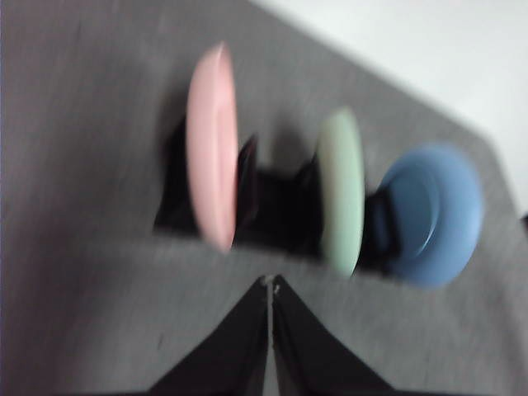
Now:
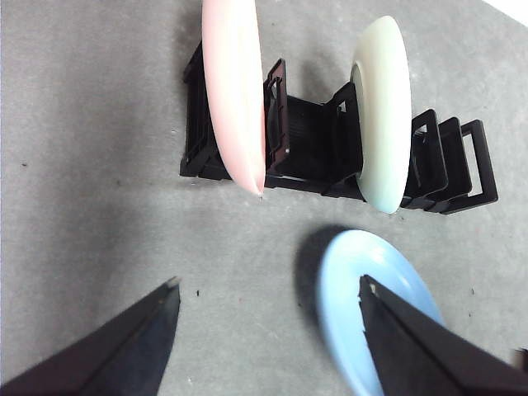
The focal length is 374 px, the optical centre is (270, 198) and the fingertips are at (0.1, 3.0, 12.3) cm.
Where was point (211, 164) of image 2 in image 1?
[184, 221]
